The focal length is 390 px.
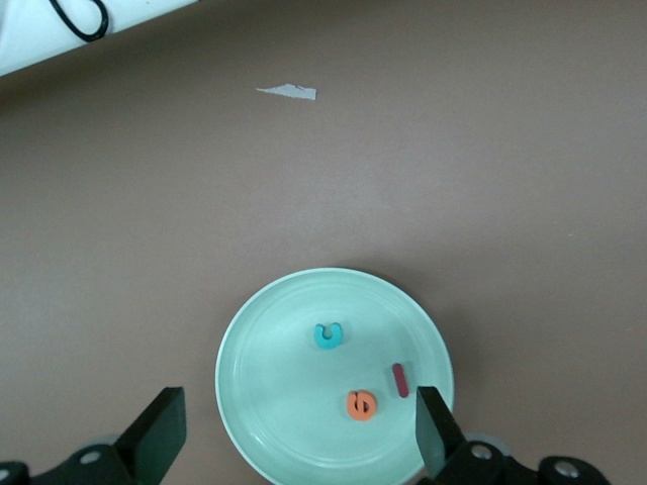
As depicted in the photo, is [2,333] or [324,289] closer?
[324,289]

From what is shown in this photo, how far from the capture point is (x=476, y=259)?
1.080 feet

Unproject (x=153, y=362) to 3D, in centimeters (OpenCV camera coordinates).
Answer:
(-16.0, 10.6, 35.9)

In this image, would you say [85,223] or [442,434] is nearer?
[442,434]

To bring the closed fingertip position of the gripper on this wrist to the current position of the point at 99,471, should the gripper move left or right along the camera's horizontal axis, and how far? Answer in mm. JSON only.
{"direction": "left", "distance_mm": 47}

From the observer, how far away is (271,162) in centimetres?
34.3

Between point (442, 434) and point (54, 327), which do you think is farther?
point (54, 327)

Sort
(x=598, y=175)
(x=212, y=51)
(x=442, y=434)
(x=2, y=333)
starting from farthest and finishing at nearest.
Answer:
(x=2, y=333) → (x=212, y=51) → (x=598, y=175) → (x=442, y=434)

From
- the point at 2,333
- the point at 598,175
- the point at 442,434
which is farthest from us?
the point at 2,333

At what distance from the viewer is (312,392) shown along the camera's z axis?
341 mm

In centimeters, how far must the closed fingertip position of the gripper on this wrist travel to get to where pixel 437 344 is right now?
18.0

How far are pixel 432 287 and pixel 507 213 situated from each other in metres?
0.09

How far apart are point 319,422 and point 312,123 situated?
0.26 meters

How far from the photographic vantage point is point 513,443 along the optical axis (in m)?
0.33

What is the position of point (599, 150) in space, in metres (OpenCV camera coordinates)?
(0.223, -0.079, 0.317)

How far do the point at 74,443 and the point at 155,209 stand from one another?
0.24 meters

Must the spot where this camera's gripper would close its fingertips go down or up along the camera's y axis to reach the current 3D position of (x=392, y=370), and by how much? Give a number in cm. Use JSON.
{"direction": "down", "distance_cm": 4.3}

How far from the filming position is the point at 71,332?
366 millimetres

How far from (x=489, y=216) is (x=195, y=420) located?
318 millimetres

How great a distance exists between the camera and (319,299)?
1.097 feet

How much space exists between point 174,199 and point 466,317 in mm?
277

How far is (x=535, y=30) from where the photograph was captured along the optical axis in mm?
319

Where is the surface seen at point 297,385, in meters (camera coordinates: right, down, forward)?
(-0.025, 0.121, 0.342)

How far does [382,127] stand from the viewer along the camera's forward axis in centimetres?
33.4

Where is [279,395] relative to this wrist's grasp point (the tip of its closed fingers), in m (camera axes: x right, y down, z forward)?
(-0.031, 0.068, 0.179)

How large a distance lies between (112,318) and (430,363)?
0.947 feet

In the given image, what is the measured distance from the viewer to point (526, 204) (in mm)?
324
